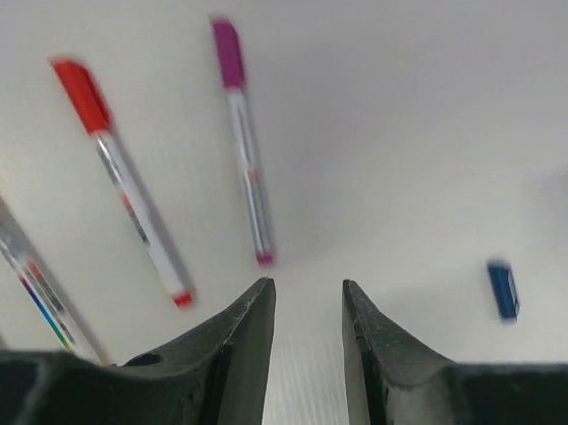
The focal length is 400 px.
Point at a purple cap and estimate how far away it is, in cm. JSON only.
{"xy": [227, 40], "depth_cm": 22.3}
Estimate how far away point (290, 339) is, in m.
0.240
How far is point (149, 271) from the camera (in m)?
0.219
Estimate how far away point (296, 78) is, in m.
0.243
